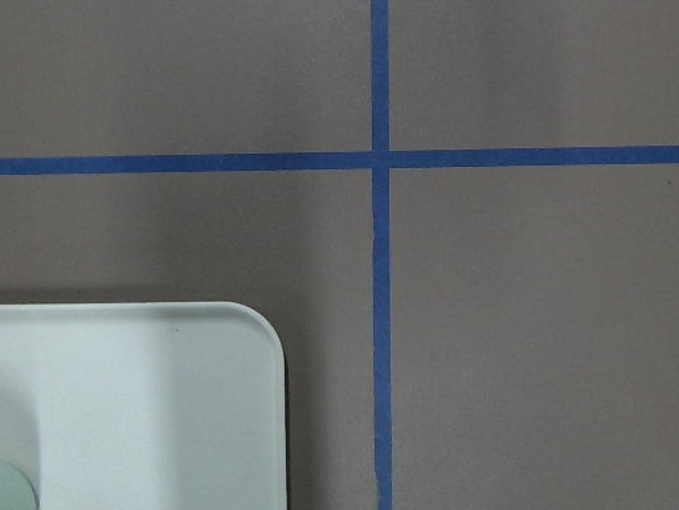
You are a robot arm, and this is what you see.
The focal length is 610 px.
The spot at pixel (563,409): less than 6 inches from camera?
no
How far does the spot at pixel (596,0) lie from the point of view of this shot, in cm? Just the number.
33.5
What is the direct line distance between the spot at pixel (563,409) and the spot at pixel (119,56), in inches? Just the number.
13.0
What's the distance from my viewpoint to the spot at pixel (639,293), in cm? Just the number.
34.3
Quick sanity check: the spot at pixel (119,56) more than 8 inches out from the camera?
yes
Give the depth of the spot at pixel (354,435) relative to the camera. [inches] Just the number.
14.2
